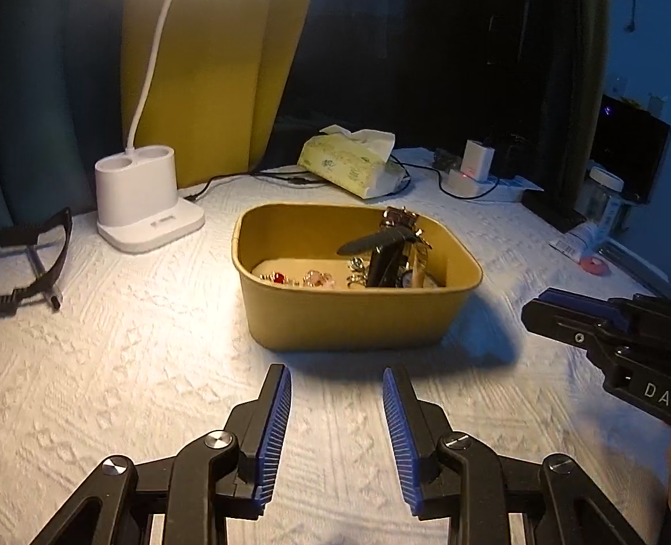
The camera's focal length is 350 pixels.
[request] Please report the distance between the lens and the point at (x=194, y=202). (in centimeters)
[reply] 38.9 cm
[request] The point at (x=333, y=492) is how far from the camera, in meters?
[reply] 0.145 m
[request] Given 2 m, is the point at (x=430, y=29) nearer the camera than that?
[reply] yep
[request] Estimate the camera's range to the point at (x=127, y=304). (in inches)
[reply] 9.1 in
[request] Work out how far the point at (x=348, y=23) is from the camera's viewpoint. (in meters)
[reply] 0.518 m
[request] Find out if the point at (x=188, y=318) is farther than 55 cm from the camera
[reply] nope
